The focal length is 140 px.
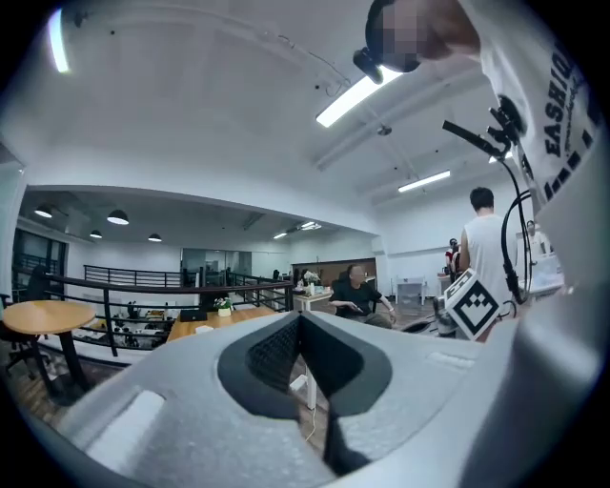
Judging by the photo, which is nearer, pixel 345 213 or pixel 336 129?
pixel 336 129

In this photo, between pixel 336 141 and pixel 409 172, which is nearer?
pixel 336 141

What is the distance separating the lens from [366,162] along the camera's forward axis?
2.95 meters

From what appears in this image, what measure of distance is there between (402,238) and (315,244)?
3859 mm

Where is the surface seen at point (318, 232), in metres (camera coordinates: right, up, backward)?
(0.804, 0.487, -6.817)

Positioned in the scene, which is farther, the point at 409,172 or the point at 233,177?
the point at 409,172

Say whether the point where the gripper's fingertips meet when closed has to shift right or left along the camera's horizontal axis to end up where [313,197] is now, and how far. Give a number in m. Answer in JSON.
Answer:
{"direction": "right", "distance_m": 0.216}

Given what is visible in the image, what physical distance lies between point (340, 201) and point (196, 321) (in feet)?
11.34

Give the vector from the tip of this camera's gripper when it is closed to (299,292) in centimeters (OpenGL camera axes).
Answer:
(-4.5, -81.1, -230.6)

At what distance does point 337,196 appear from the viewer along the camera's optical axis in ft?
11.00

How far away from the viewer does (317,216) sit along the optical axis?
2777 millimetres

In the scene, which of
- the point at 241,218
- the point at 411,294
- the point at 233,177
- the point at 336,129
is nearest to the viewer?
the point at 233,177

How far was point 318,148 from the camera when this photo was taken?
268.1 centimetres

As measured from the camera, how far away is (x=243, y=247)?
673.6cm

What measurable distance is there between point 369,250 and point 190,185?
5256mm

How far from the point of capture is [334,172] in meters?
3.31

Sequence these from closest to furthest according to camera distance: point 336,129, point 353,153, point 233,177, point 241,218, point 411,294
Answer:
point 233,177 < point 336,129 < point 353,153 < point 411,294 < point 241,218

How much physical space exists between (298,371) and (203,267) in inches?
250.31

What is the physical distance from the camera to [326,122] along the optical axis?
1.36 m

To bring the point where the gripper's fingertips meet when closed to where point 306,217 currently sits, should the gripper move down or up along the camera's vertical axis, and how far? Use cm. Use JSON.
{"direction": "up", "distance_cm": 50.1}

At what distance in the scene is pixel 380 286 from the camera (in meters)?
4.39

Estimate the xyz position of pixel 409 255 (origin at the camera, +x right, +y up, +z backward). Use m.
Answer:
(3.283, -0.418, -3.810)

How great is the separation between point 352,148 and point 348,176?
3.913ft

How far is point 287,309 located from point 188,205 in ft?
17.38

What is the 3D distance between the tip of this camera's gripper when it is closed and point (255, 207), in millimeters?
2145

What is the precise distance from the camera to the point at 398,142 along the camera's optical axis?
2.23 metres

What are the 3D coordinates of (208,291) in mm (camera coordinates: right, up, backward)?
(-1145, -600, -1539)
